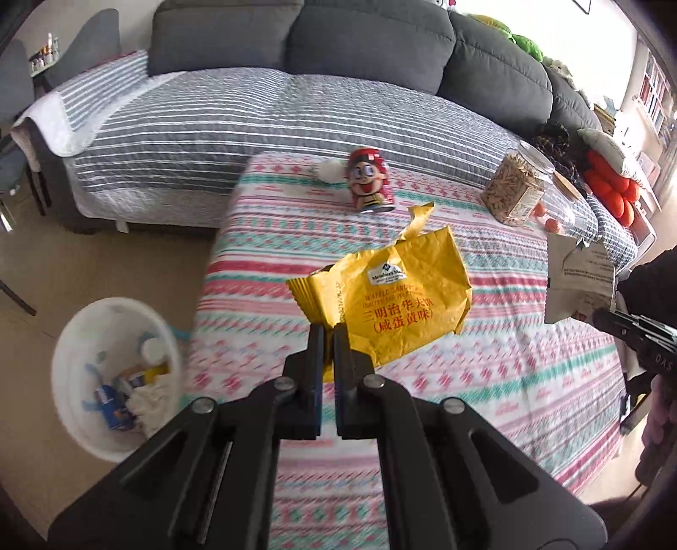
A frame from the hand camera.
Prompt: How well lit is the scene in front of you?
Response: The room is brightly lit, with the upper right looking washed out.

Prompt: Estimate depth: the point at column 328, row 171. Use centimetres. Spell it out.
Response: Thirty-five centimetres

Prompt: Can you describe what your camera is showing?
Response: My gripper is at a crumpled yellow packet above a table with a patterned cloth, with a can and a jar further back, a grey sofa behind and a white bin on the floor to the left.

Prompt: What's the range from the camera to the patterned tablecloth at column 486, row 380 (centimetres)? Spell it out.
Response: Twenty-two centimetres

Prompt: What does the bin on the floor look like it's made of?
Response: White plastic

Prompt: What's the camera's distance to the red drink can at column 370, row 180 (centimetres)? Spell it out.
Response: Thirty-one centimetres

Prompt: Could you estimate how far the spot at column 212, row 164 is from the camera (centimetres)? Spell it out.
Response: Forty-three centimetres

